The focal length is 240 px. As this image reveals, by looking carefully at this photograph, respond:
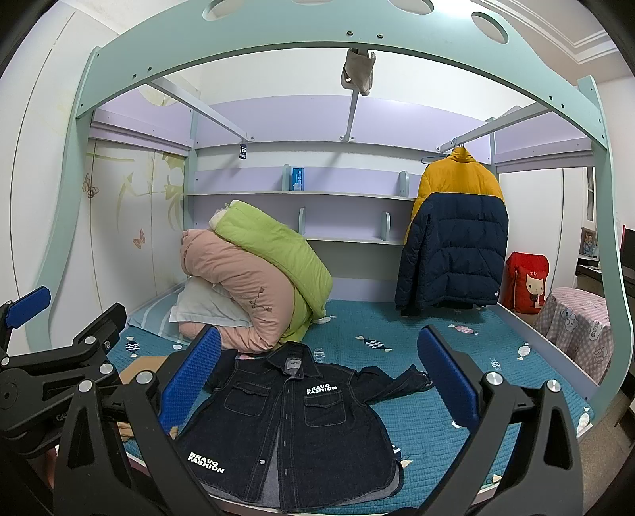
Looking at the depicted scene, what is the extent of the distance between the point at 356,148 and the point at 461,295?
0.957 metres

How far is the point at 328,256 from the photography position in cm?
138.2

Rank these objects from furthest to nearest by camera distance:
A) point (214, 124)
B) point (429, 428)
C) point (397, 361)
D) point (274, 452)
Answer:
1. point (214, 124)
2. point (397, 361)
3. point (429, 428)
4. point (274, 452)

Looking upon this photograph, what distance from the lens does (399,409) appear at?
599 mm

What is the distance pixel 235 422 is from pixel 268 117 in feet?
4.659

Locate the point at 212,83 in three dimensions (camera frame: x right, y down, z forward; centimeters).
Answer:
(-67.5, -113.3, 117.4)

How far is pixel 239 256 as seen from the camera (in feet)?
2.887

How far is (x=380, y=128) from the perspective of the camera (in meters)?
1.176

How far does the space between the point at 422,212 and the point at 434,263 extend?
23.5 centimetres

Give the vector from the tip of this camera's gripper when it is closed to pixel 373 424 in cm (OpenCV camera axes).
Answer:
(15.0, 40.7, 40.7)

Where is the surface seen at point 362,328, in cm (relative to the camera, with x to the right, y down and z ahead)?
(21.2, 32.6, 110.4)

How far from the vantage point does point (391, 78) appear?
110.6 centimetres

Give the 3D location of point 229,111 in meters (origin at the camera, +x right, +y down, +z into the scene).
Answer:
(-0.524, -0.881, 1.202)

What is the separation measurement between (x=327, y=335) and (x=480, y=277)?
0.779 m

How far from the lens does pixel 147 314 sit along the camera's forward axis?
89.3 centimetres

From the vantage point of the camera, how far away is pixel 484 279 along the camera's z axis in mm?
968

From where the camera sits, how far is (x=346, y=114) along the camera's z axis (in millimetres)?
1171

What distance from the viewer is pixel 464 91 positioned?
1065 mm

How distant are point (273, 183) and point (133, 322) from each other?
1.025 metres

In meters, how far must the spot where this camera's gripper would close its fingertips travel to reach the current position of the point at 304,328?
0.952

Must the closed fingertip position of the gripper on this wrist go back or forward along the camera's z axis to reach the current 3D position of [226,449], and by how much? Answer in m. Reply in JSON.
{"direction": "forward", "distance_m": 0.301}

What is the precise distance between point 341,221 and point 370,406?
0.933 metres

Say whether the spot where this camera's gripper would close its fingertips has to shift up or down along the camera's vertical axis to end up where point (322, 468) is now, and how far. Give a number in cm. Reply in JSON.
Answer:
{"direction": "down", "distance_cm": 44.1}

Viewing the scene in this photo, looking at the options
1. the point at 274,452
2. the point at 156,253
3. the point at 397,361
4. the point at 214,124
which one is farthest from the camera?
the point at 214,124

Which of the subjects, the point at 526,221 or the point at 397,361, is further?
the point at 526,221

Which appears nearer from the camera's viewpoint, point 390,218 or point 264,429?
point 264,429
